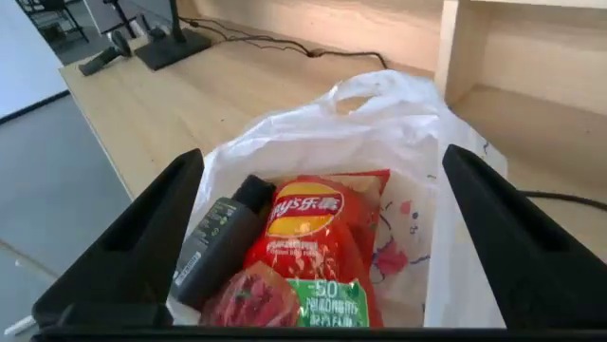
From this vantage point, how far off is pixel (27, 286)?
The distance between the lens and pixel (27, 286) is 1.384 meters.
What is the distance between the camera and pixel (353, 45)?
The camera is separated from pixel (353, 45) by 0.630 meters.
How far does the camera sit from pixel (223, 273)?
Seen from the camera, pixel (223, 273) lies at a depth of 0.252 meters.
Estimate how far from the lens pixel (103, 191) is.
In this image, the depth of pixel (103, 191) is roughly 1.769 meters.
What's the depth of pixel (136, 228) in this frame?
Pixel (136, 228) sits 0.083 meters from the camera.
